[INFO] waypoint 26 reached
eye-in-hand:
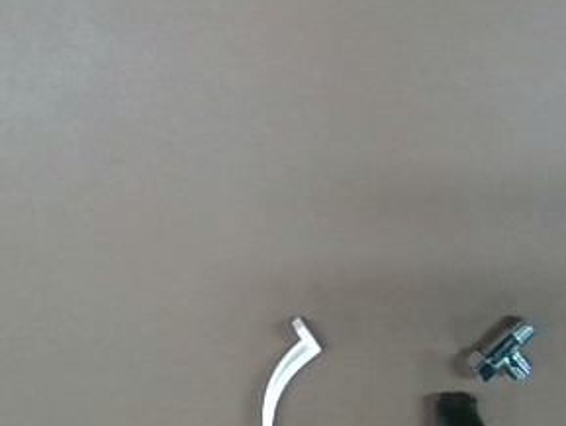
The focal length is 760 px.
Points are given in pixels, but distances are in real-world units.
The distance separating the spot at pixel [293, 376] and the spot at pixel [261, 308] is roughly 0.058 m.
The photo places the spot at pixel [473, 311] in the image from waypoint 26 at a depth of 0.638 m.
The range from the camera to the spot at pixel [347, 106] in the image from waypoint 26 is 0.612 m.
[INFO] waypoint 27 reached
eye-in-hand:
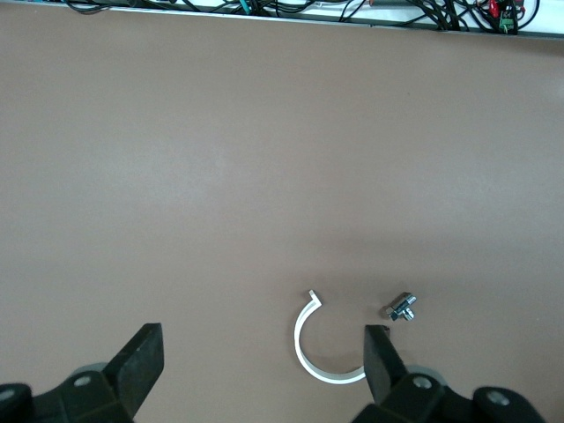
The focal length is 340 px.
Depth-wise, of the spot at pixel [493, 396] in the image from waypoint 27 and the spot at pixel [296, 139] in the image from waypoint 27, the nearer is the spot at pixel [493, 396] in the image from waypoint 27.
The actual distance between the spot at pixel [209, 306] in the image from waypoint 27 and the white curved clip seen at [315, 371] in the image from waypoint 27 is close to 0.227 m.
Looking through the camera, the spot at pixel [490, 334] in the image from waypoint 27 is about 0.639 m away.
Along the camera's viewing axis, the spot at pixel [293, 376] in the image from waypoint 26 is 0.618 m out.
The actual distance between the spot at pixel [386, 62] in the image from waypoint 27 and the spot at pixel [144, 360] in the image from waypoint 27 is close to 0.638 m.
